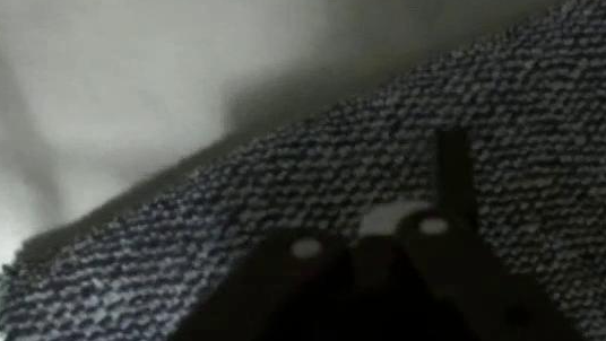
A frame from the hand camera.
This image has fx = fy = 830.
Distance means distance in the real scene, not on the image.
<question>What distance separates the spot at pixel (538, 54) from the spot at pixel (303, 9)?</question>
<answer>66 millimeters</answer>
<question>Camera distance of the spot at pixel (141, 315)?</question>
<answer>213 millimeters</answer>
<question>What's the camera depth reading for the spot at pixel (538, 54)?</question>
<answer>219 millimeters</answer>
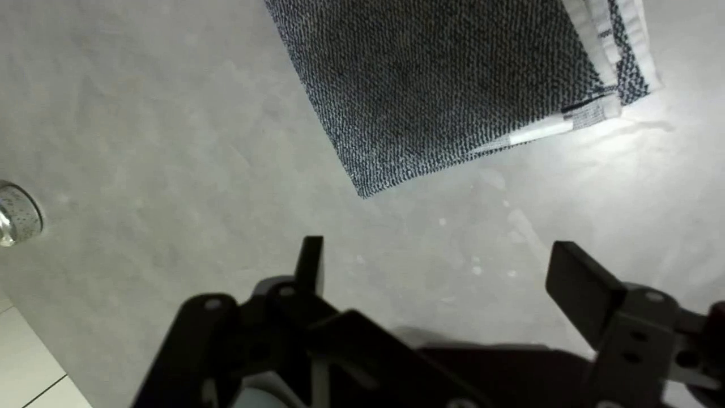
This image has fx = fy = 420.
<question>What distance separates the spot at pixel (133, 212) from the spot at pixel (597, 270)?</question>
<answer>513 millimeters</answer>
<question>Camera distance of the spot at pixel (97, 307)?</question>
<answer>617 millimeters</answer>
<question>What's the camera depth reading for the spot at pixel (597, 270)?</question>
<answer>132 millimeters</answer>
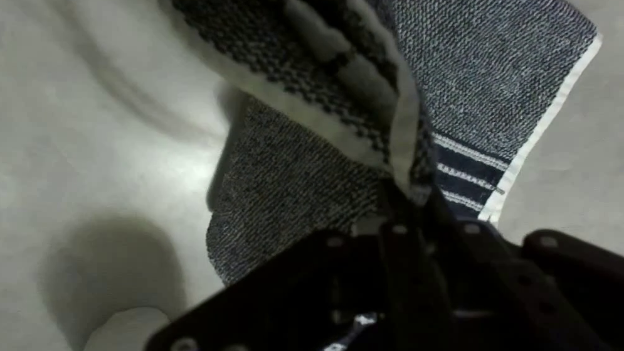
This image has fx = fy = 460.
<question>What distance separates the spot at pixel (21, 247) from the spot at pixel (154, 280)?</question>
<answer>91 millimeters</answer>
<question>Camera distance of the spot at pixel (21, 247)?</question>
<answer>328 millimeters</answer>
<question>What's the camera depth reading for the spot at pixel (582, 130)?</question>
<answer>390 millimeters</answer>
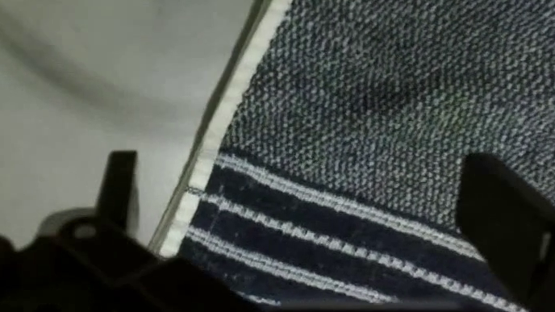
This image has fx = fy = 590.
<question>What distance separates the spot at pixel (444, 123) from the spot at pixel (311, 114)?</question>
<answer>56 millimeters</answer>
<question>Camera distance of the spot at pixel (355, 35)?</question>
<answer>242 millimeters</answer>
<question>What's the camera depth reading for the spot at pixel (311, 114)?</question>
<answer>253 millimeters</answer>
